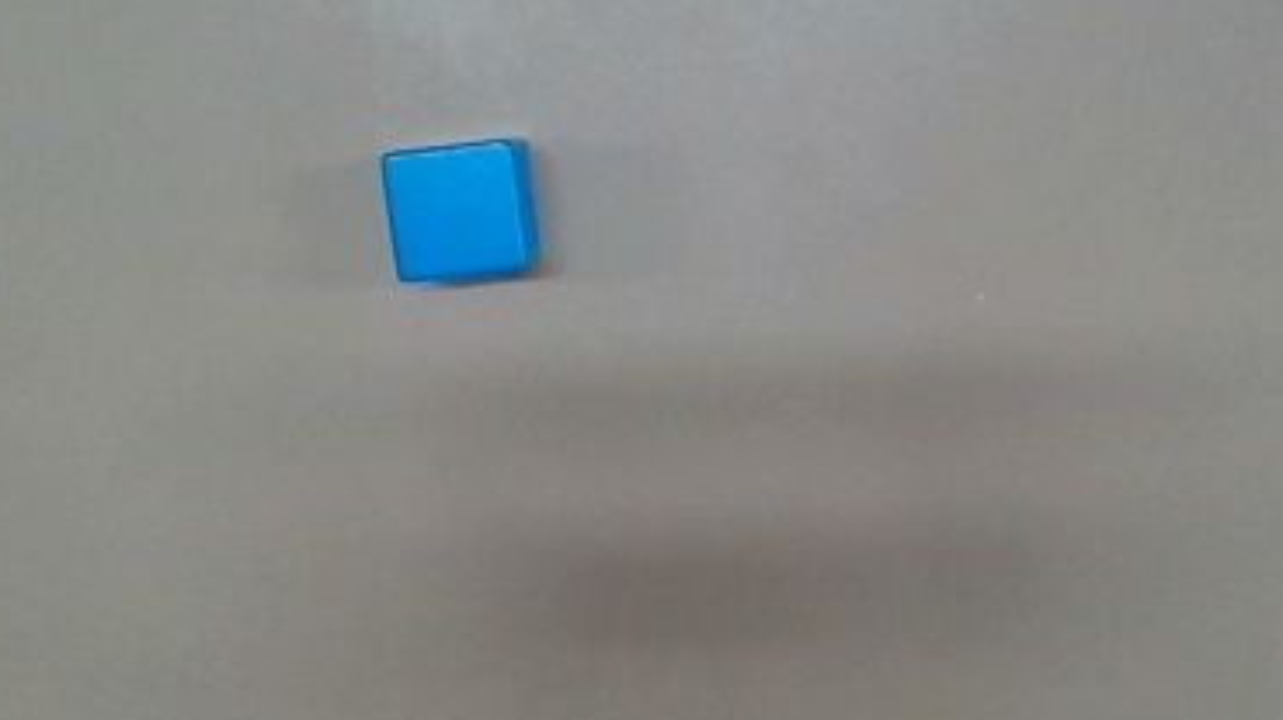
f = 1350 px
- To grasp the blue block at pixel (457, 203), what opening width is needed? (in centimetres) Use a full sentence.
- Edge to edge, the blue block at pixel (457, 203) spans 5.4 centimetres.
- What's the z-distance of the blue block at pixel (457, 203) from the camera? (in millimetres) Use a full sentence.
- The blue block at pixel (457, 203) sits 510 millimetres from the camera.
